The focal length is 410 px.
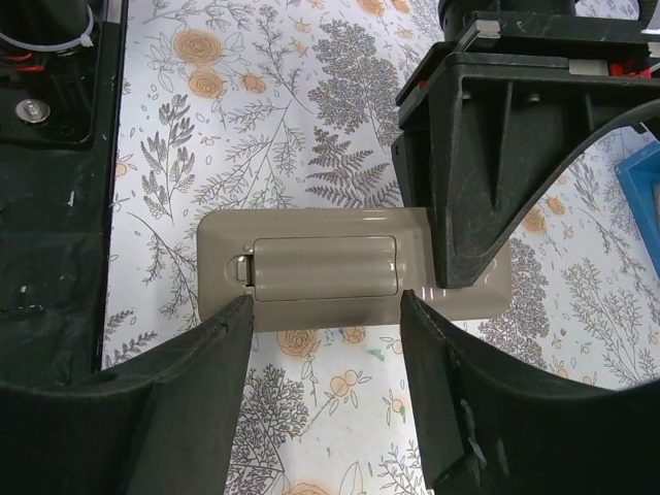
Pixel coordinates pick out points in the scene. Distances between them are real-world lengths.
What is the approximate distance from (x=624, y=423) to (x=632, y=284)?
42.4cm

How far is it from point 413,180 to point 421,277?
0.050 metres

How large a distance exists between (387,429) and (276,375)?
0.079 m

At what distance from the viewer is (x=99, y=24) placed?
31.5 centimetres

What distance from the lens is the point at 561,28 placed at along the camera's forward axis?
15.3cm

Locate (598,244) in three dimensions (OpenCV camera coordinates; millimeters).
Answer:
(259, -7, 387)

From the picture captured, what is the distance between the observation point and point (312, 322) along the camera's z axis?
0.539 ft

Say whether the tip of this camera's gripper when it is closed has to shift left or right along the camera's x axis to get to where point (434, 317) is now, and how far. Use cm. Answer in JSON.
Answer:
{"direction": "right", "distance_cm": 3.2}

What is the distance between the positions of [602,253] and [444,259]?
312 mm

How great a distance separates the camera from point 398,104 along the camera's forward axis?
0.661 feet

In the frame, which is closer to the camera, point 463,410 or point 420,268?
point 463,410

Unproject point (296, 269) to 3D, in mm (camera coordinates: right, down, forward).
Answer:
(-13, 7, 159)

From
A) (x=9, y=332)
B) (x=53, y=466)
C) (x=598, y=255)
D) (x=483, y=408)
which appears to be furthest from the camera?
(x=598, y=255)

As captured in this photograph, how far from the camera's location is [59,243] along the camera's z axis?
249mm

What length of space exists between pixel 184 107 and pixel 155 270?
0.135 meters

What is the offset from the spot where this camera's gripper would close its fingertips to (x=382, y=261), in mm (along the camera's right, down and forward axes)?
(22, -15, 14)

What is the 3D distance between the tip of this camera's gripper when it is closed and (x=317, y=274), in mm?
15

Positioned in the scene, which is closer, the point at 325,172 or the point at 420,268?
the point at 420,268

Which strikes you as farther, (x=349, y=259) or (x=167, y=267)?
(x=167, y=267)

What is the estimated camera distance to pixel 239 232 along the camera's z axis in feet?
0.522

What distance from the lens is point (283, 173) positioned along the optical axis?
314mm

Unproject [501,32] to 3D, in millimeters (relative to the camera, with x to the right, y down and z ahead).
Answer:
(62, -80, 146)

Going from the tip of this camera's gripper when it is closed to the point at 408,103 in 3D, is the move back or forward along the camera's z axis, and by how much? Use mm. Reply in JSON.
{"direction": "forward", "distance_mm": 38}

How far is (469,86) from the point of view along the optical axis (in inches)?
5.90

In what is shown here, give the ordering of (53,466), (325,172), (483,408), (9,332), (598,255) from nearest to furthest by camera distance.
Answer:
1. (53,466)
2. (483,408)
3. (9,332)
4. (325,172)
5. (598,255)

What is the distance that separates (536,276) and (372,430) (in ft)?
0.653

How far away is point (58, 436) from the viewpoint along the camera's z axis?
48 mm
